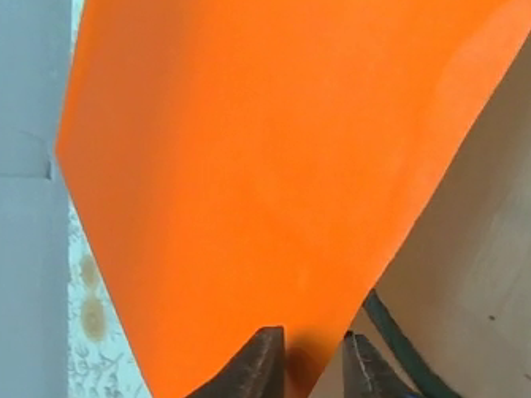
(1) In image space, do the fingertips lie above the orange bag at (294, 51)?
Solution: no
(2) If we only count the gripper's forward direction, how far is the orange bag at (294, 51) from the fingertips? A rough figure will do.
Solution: 7 centimeters
